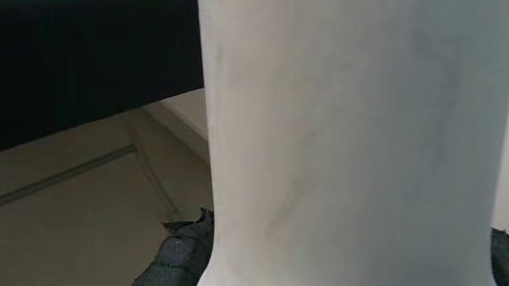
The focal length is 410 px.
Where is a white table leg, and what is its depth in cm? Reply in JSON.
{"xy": [357, 178], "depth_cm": 5.6}
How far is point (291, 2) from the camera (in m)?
0.053
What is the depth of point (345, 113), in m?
0.055
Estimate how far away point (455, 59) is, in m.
0.055
